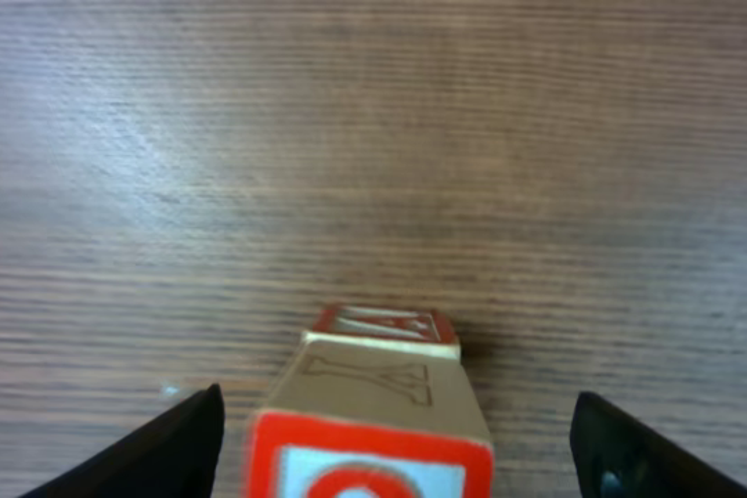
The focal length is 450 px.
How far is the small pale wooden cube at 408,331 from the end effector fingertips (cm)? Answer in a sentence.
=> From the fingertips, the distance to the small pale wooden cube at 408,331 comes to 1.9 centimetres.
